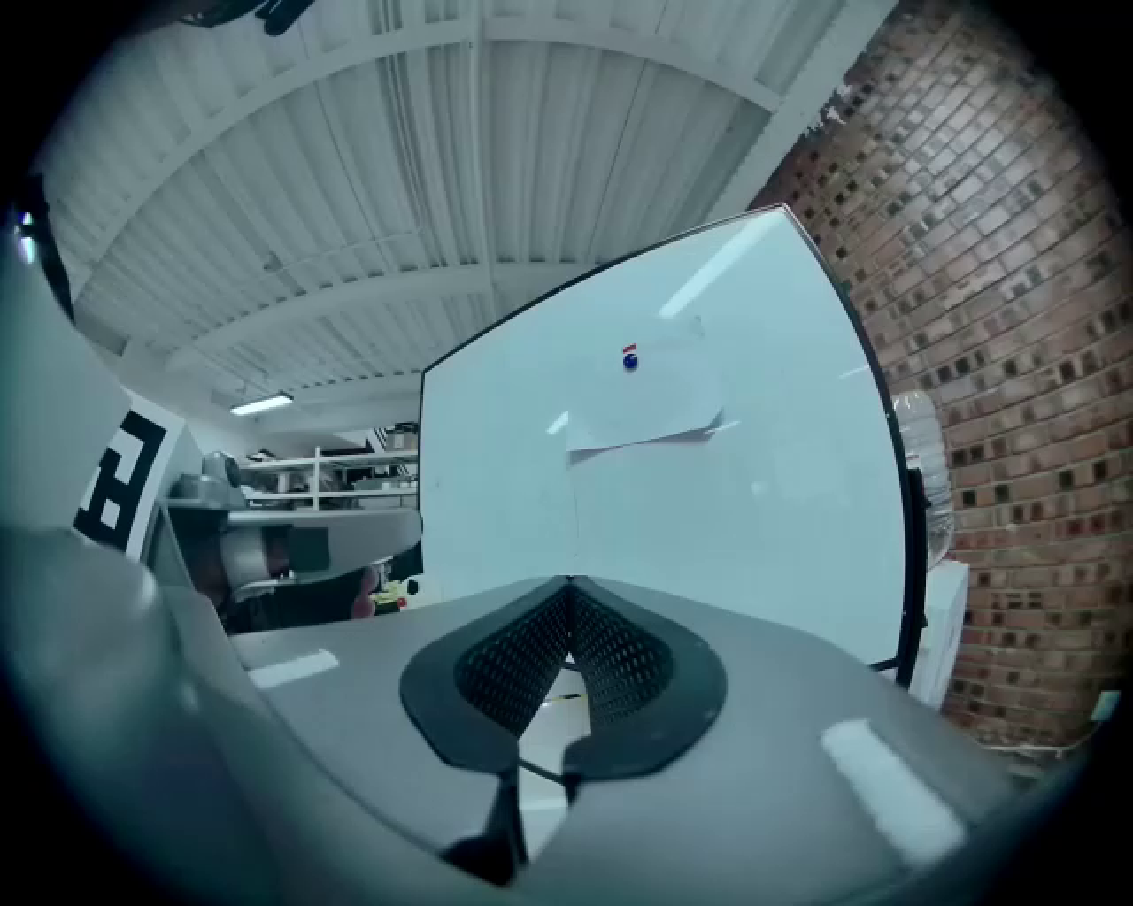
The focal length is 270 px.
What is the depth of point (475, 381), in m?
0.691
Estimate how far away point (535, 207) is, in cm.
119.1
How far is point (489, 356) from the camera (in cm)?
67.6
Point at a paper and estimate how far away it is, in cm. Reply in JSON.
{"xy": [675, 395], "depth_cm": 43.7}
